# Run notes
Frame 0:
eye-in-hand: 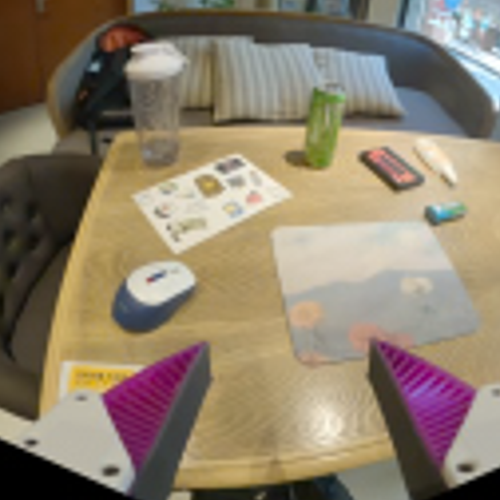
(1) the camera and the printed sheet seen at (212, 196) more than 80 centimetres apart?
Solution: Nope
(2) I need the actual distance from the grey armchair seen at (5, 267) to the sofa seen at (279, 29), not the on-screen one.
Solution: About 146.8 centimetres
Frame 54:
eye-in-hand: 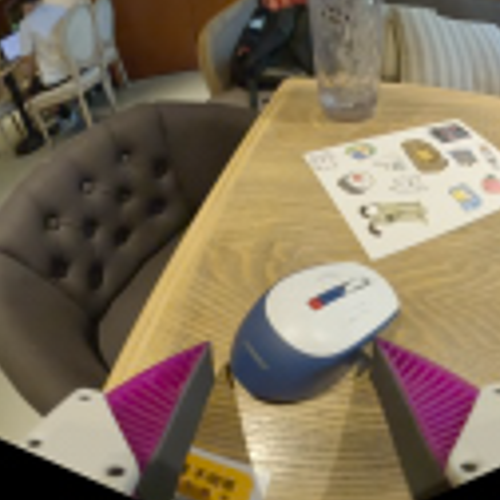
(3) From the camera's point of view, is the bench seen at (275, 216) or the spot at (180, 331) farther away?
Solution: The bench seen at (275, 216)
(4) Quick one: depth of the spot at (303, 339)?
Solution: About 17.4 centimetres
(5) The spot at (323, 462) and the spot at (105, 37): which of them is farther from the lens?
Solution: The spot at (105, 37)
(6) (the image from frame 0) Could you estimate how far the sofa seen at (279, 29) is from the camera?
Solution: About 137.7 centimetres
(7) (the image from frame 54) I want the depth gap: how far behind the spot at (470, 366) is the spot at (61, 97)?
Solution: About 186.3 centimetres
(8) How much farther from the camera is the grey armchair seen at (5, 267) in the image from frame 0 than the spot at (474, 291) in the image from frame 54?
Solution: 45.1 centimetres
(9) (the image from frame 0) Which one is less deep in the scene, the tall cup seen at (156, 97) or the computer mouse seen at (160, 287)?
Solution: The computer mouse
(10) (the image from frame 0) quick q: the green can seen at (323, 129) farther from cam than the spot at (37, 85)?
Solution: Nope
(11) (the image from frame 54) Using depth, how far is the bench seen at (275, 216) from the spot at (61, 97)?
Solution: About 245.5 centimetres
